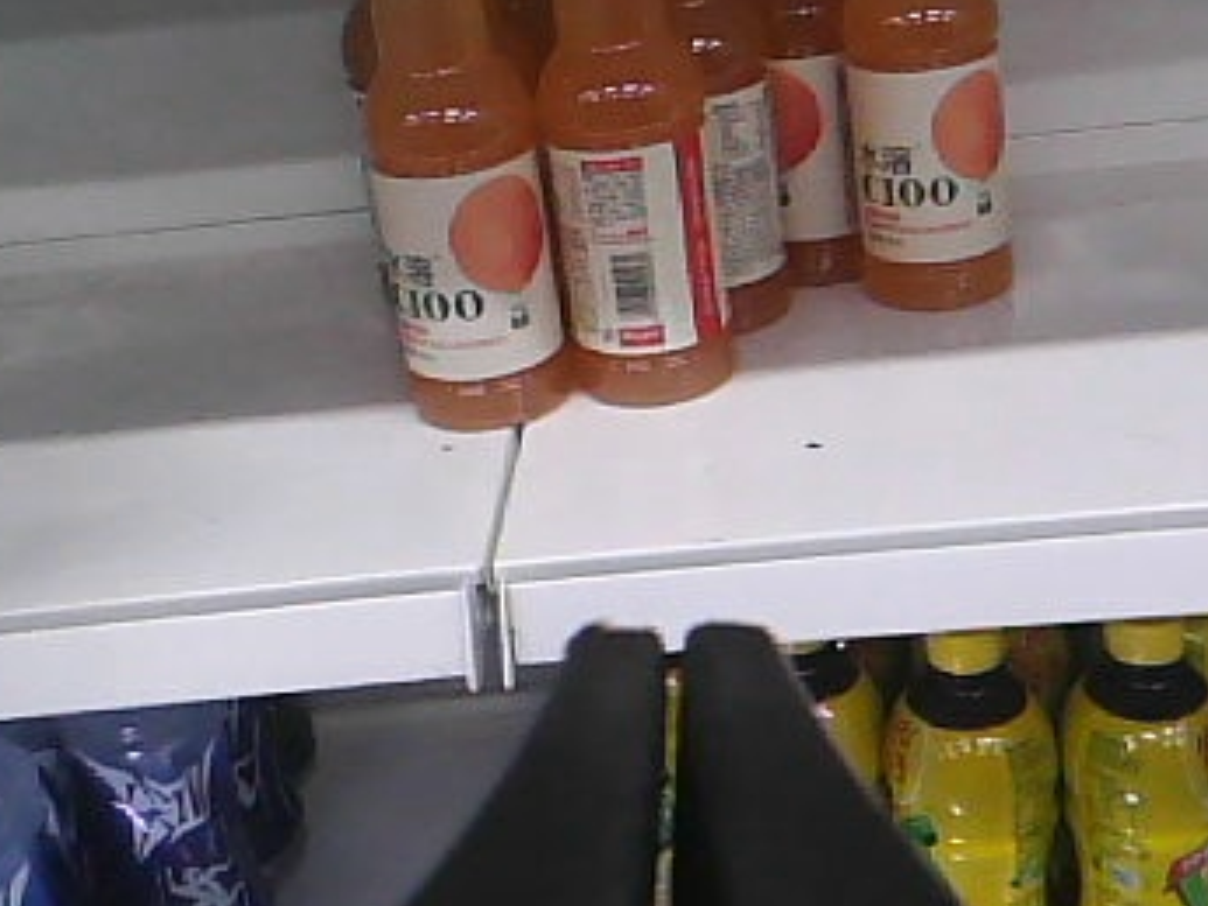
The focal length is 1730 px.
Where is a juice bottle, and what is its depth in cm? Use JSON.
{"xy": [922, 5], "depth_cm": 68.4}
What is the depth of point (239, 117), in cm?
86.8
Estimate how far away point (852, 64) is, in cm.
70.1
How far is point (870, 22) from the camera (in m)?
0.692
